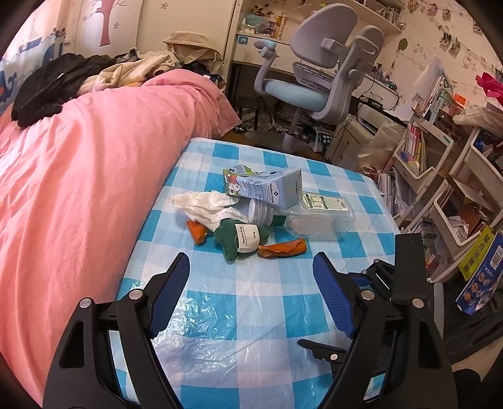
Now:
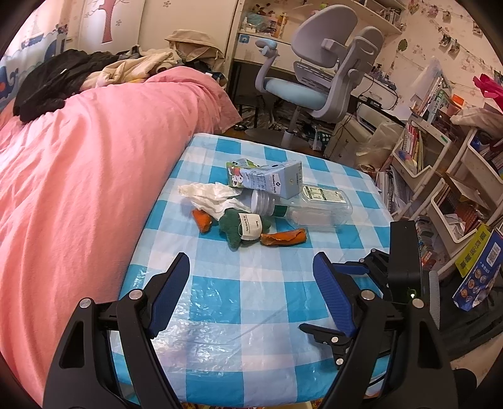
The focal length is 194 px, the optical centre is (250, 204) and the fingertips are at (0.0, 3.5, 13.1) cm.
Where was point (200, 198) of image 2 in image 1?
[194, 208]
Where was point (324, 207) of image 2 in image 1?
[326, 215]
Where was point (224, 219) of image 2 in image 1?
[219, 231]
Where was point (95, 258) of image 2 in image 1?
[88, 272]
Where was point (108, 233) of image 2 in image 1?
[100, 246]
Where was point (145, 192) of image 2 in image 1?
[138, 202]
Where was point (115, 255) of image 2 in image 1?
[108, 269]
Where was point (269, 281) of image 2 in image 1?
[267, 295]
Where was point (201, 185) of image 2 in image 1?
[197, 194]
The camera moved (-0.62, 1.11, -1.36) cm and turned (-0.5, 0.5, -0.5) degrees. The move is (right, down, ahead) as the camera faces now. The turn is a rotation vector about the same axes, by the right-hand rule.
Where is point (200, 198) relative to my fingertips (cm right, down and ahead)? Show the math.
Same point in image 1: (194, 208)
Lens distortion: small
Corrected for the turn = (194, 208) rotated by (0.5, -0.5, 0.5) degrees = (192, 206)
Disparity in x = 192 - 200 = -8 px, too small to triangulate
Depth ≈ 26.7 cm
Right of the camera = (x - centre x) × depth / focal length = (200 - 250) × 26.7 / 194 = -6.9 cm
Down from the camera = (y - centre y) × depth / focal length = (198 - 204) × 26.7 / 194 = -0.8 cm
From the fingertips = (right, down, depth) - fingertips = (-6.9, -0.8, 26.7) - (0.0, 3.5, 13.1) = (-6.9, -4.3, 13.6) cm
Between the fingers? no
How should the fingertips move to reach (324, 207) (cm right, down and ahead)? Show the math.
Same point in image 1: (326, 215)
Lens distortion: small
Corrected for the turn = (326, 215) rotated by (0.5, -0.5, 0.5) degrees = (324, 214)
Disparity in y = 214 - 207 = 7 px, too small to triangulate
Depth ≈ 28.2 cm
Right of the camera ≈ 11.4 cm
Down from the camera ≈ 0.4 cm
From the fingertips = (right, down, depth) - fingertips = (11.4, 0.4, 28.2) - (0.0, 3.5, 13.1) = (11.4, -3.1, 15.1) cm
Between the fingers? no
